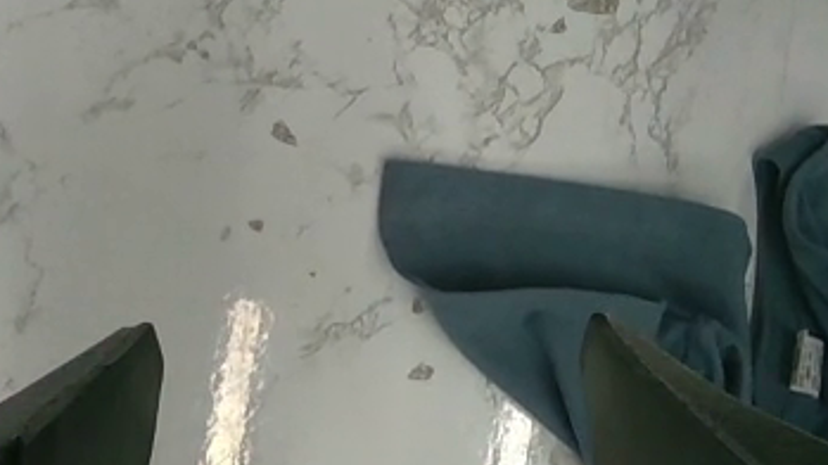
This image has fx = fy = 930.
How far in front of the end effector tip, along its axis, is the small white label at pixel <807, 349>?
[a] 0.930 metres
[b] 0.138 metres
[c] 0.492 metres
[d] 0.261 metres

[b]

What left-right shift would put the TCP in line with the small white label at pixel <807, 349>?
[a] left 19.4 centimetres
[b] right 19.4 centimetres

[b]

